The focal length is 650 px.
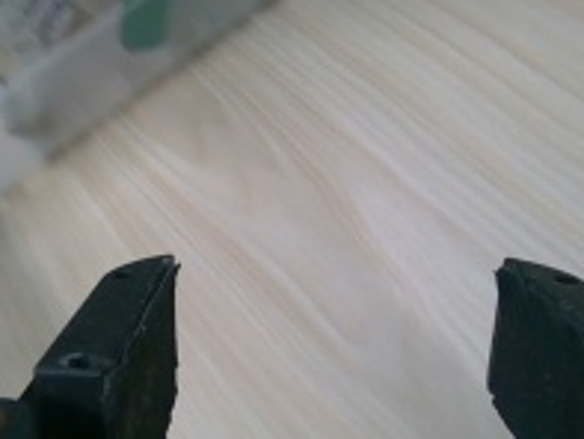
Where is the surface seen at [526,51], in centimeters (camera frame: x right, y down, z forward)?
(10.1, -7.2, 28.5)

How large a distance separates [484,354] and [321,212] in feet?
0.28

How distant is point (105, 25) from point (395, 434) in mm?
205

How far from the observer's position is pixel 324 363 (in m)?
0.23

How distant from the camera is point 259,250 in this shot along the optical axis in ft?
0.85

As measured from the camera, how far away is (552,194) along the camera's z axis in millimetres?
243

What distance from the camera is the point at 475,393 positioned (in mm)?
209

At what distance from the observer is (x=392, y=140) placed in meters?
0.28

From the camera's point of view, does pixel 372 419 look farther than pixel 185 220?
No

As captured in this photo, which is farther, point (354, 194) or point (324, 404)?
point (354, 194)

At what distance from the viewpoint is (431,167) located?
10.33 inches

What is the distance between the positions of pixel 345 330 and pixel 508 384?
14.0 cm

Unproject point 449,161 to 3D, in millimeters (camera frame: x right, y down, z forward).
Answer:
(63, -23, 262)

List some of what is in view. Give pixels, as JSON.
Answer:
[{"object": "clear bin", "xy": [1, 34]}]

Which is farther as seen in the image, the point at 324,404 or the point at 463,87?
the point at 463,87

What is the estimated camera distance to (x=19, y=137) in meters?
0.29

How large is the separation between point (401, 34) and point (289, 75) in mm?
56

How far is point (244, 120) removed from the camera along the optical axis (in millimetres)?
301
